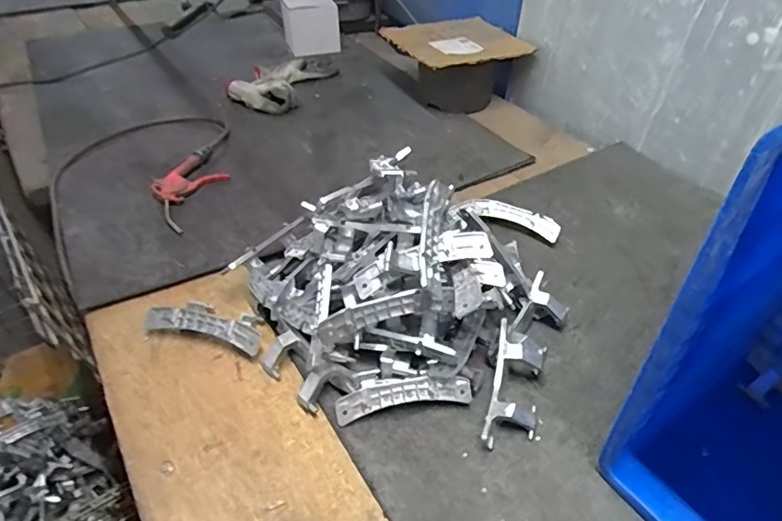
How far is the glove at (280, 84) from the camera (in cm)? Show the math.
Endpoints: (228, 97), (338, 72)
Actual size ≈ 27.2 cm
Size in pixels = √((338 - 228)² + (97 - 72)²) = 113 px
Focal length ≈ 510 px
Distance = focal length · actual size / size in pixels = 510 · 27.2 / 113 = 122.8 cm
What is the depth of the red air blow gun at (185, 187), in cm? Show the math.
Endpoints: (164, 220), (228, 174)
Actual size ≈ 13.7 cm
Size in pixels = √((228 - 164)² + (220 - 174)²) = 79 px
Distance = focal length · actual size / size in pixels = 510 · 13.7 / 79 = 88.4 cm
